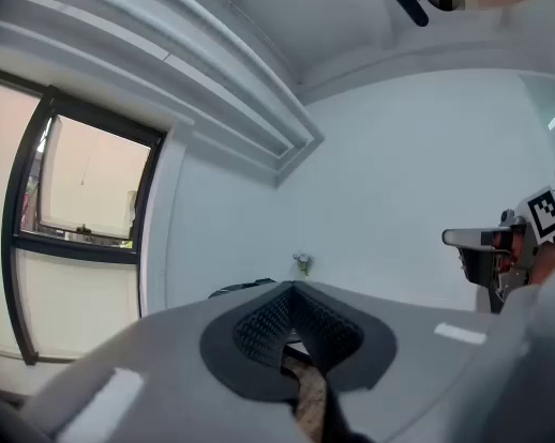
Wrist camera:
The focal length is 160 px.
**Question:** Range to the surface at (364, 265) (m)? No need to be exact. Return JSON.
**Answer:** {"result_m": 1.01}

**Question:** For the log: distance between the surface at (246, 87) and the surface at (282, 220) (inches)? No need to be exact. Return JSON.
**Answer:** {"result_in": 44}

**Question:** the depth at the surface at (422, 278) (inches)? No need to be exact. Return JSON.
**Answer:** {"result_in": 30}

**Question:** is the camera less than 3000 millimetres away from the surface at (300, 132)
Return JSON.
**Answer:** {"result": true}

